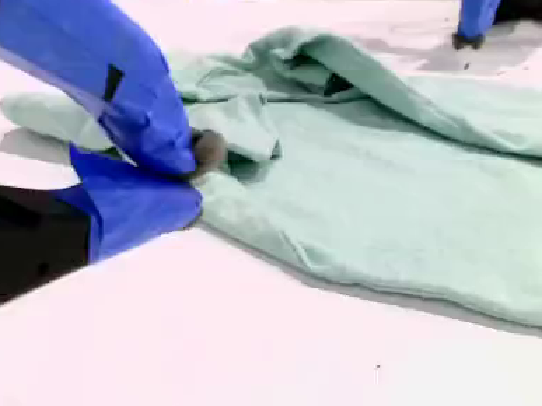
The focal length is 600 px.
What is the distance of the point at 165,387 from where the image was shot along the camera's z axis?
6.59 inches

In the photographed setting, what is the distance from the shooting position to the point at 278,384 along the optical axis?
168mm

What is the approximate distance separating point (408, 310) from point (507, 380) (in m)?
0.037

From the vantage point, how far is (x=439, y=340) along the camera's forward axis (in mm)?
182

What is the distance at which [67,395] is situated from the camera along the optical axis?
0.543 feet

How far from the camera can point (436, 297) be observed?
0.198m

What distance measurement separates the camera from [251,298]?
201mm

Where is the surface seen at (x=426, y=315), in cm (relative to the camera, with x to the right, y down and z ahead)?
(4.9, 3.9, 19.2)

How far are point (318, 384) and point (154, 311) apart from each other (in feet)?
0.199

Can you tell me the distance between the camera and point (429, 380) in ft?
0.551

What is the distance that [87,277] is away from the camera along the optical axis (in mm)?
215

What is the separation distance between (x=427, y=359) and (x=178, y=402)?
71 mm

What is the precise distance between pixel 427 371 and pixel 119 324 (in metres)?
0.094

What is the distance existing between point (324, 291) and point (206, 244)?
0.054 metres

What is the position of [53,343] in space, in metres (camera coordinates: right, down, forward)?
(-0.066, 0.047, 0.184)

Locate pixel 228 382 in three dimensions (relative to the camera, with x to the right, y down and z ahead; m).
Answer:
(-0.012, 0.055, 0.168)

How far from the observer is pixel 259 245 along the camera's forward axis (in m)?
0.226
